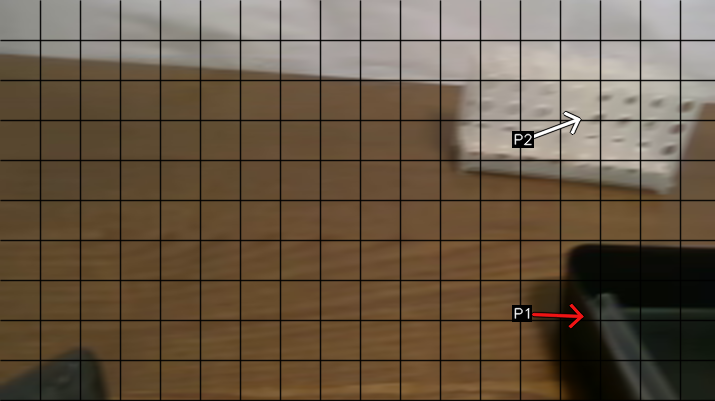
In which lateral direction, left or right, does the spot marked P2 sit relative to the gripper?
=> right
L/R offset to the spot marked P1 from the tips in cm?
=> 7.9 right
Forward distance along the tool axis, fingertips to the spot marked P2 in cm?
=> 38.8
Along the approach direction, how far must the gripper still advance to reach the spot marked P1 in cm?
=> 19.5
